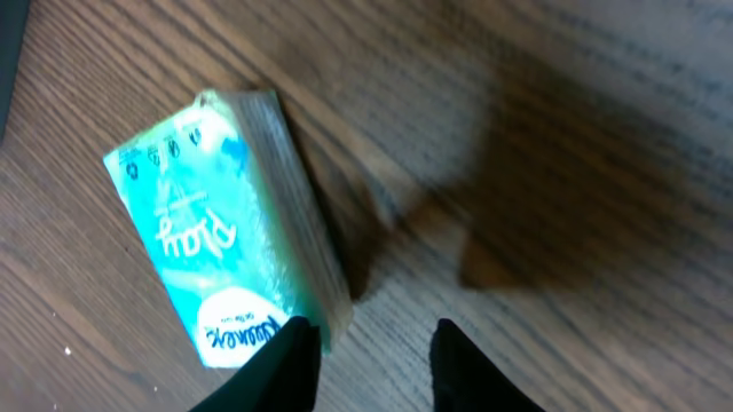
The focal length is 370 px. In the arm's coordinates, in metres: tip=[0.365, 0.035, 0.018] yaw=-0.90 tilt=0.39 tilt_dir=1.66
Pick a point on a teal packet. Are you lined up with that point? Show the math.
Teal packet: pixel (207, 173)
Spot straight below the gripper: (390, 295)
Error right in the picture: about -0.040 m
Error up in the picture: about 0.041 m
Picture right, in the arm's axes = (cos(yaw), sin(yaw)) = (cos(-0.90), sin(-0.90)) = (0.622, -0.783)
Picture up, in the arm's axes = (-sin(yaw), cos(yaw)) = (0.783, 0.622)
Move = error right * picture right + error up * picture up = -0.040 * (0.622, -0.783) + 0.041 * (0.783, 0.622) = (0.007, 0.057) m
Goal = tip + move = (0.365, 0.035) + (0.007, 0.057) = (0.372, 0.092) m
Distance to move = sqrt(0.007^2 + 0.057^2) = 0.057 m
Lined up (within 0.02 m)? 0.057 >= 0.02, so no
